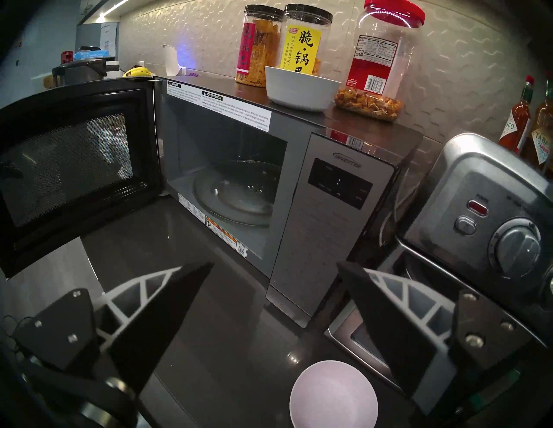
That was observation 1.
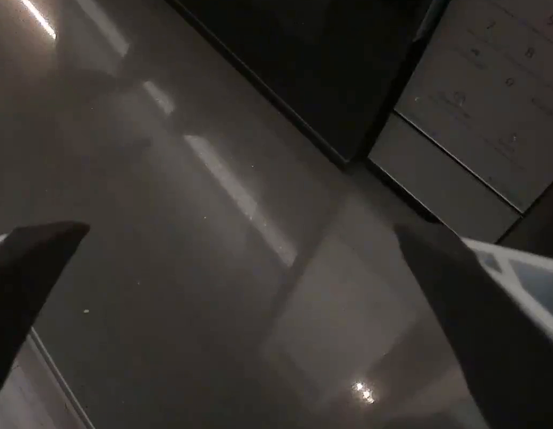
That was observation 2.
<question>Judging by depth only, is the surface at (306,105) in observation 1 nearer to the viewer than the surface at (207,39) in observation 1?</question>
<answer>Yep</answer>
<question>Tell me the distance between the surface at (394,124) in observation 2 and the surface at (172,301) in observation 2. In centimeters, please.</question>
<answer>15.1 cm</answer>
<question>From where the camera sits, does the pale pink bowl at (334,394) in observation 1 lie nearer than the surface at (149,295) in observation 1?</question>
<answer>Nope</answer>
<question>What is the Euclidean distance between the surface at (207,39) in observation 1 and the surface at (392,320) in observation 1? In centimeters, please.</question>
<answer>102.5 cm</answer>
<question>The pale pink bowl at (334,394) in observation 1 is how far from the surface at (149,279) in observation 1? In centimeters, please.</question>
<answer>32.8 cm</answer>
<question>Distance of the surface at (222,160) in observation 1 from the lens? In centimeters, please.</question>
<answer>67.4 cm</answer>
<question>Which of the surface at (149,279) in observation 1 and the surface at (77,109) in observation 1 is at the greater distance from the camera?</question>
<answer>The surface at (77,109) in observation 1</answer>
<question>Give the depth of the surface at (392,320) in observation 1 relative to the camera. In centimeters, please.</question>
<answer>6.8 cm</answer>
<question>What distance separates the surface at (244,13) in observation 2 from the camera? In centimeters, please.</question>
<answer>33.3 cm</answer>
